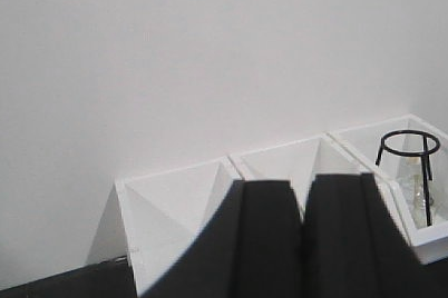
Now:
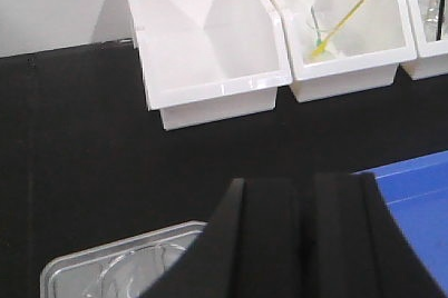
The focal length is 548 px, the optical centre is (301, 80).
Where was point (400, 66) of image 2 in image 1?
hidden
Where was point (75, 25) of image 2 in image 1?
[70, 249]
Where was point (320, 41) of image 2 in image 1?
hidden
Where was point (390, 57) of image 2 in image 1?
hidden
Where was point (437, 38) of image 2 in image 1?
[428, 223]
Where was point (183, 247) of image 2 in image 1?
out of view
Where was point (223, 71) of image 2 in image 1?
hidden
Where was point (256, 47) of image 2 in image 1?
hidden
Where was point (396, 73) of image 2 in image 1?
hidden
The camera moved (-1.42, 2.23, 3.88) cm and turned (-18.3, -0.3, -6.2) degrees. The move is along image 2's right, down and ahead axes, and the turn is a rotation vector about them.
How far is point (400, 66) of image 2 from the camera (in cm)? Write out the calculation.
Match in image 1: hidden, so can't triangulate
Depth ≈ 72.2 cm
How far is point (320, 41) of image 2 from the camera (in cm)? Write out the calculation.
Match in image 1: hidden, so can't triangulate
Depth ≈ 72.0 cm
